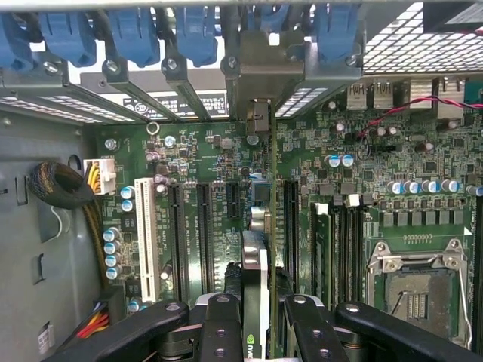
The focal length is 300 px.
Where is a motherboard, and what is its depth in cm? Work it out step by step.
Pixel: (376, 215)
Endpoints: (103, 215), (476, 229)
Size in the image = sqrt((476 - 103)^2 + (229 - 215)^2) = 373 px
Actual size: about 27.5 cm
Distance from the camera = focal length * actual size / size in the image = 300 * 27.5 / 373 = 22.1 cm
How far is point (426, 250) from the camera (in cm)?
22.0
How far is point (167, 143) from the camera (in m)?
0.210
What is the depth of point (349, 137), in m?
0.209
